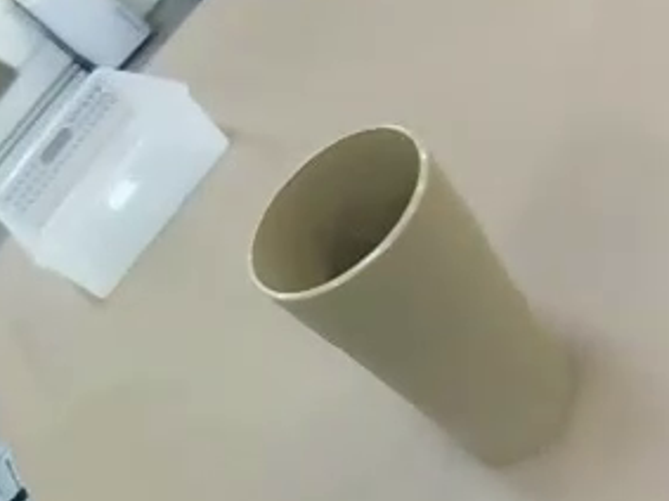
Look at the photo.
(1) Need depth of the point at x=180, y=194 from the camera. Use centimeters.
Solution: About 77.1 cm.
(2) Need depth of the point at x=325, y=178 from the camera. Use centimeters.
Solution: About 37.1 cm.
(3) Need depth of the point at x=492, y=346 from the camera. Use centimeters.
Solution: About 34.7 cm.
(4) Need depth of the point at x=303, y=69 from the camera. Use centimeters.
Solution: About 79.8 cm.
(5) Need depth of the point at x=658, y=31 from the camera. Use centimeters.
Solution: About 52.7 cm.
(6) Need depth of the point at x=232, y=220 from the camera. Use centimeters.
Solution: About 70.7 cm.
